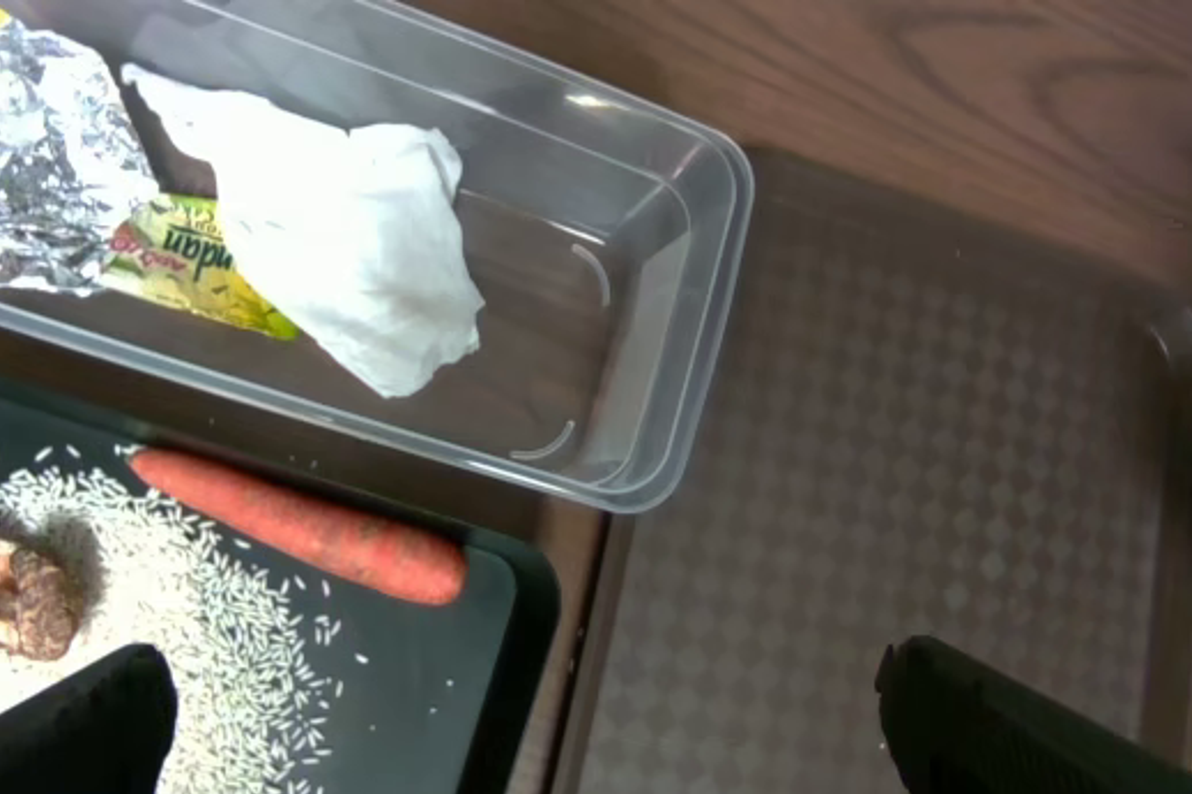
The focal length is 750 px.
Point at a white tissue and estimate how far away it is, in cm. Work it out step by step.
Position in the image: (344, 238)
Opposite edges: (231, 252), (433, 131)
Span in pixels = sqrt((433 - 231)^2 + (252 - 131)^2) = 235 px
Actual span: about 9.2 cm
Depth = focal length * actual span / span in pixels = 750 * 9.2 / 235 = 29.4 cm
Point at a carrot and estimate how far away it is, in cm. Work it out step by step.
Position in the image: (373, 551)
Opposite edges: (137, 473), (464, 582)
Span in pixels = sqrt((464 - 137)^2 + (582 - 473)^2) = 345 px
Actual span: about 13.2 cm
Depth = focal length * actual span / span in pixels = 750 * 13.2 / 345 = 28.7 cm
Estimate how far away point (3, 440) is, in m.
0.287
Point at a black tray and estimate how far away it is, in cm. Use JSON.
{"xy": [456, 657], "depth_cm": 30.9}
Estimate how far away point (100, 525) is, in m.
0.290
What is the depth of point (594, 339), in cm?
33.7
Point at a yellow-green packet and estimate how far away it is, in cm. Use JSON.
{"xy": [169, 263], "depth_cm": 29.1}
